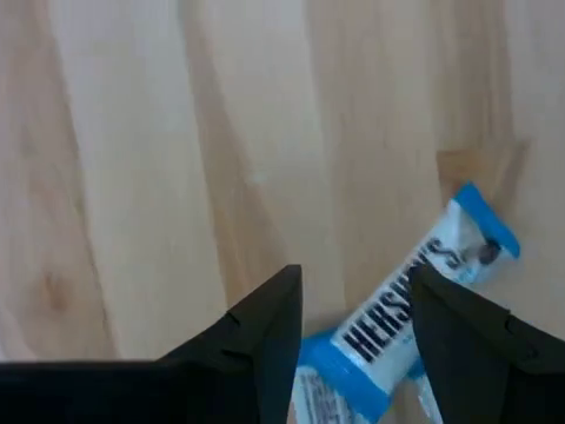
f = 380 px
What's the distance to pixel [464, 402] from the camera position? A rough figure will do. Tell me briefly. Maybe 0.07 metres.
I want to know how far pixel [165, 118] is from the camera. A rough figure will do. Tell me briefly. 0.14 metres or so.
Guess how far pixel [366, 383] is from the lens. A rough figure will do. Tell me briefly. Roughly 0.13 metres from the viewpoint.
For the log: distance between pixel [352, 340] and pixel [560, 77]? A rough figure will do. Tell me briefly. My estimate is 0.13 metres.
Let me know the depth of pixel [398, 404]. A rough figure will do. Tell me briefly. Looks like 0.15 metres.
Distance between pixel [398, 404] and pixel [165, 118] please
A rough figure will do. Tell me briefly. Around 0.15 metres, point to point.
